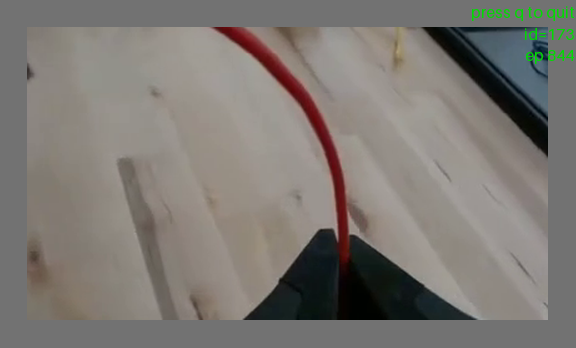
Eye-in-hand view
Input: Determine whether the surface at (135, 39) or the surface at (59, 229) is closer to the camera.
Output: The surface at (59, 229)
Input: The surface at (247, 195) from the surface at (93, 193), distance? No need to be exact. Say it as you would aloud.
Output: Nine centimetres
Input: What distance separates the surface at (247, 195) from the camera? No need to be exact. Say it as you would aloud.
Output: Twenty-six centimetres
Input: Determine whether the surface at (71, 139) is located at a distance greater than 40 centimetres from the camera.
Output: No
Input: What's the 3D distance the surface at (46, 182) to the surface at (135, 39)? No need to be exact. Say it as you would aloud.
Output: Fifteen centimetres
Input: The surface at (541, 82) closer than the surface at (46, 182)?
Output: No
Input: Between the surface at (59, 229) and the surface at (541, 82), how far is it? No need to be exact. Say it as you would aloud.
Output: Two hundred forty-two centimetres
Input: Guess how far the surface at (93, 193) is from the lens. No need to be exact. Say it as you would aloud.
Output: Twenty-four centimetres
